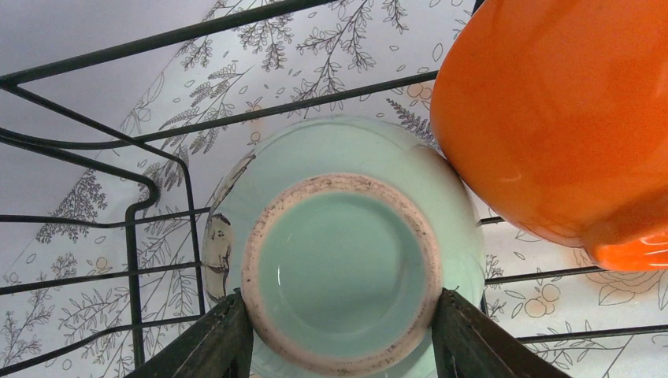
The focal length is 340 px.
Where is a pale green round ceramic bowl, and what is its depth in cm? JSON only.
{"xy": [342, 234], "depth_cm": 9.1}
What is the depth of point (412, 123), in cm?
18.5
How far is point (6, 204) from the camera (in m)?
0.22
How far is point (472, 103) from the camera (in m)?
0.09
